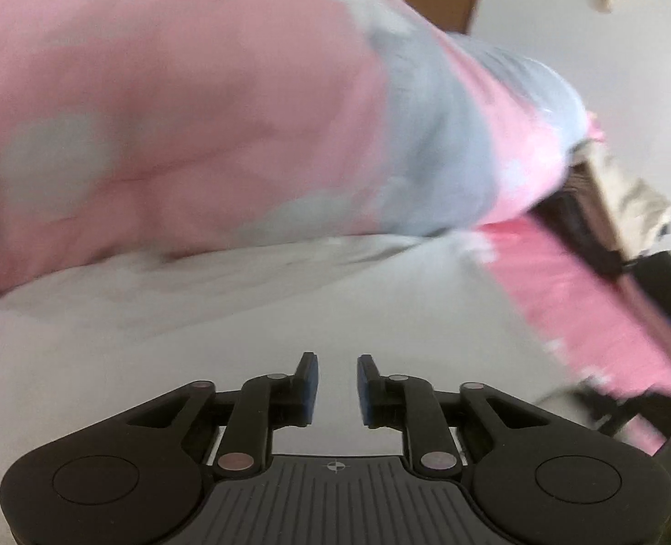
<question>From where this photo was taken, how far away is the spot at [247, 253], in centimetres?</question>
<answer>27.1 cm</answer>
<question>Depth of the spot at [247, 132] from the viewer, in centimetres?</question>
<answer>19.5 cm</answer>
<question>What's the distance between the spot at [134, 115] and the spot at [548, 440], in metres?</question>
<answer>0.228 m</answer>
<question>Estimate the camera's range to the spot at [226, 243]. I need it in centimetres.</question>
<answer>26.2 cm</answer>
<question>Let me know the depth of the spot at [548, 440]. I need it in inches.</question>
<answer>2.3 in</answer>
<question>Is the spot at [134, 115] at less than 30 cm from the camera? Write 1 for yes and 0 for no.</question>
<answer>1</answer>
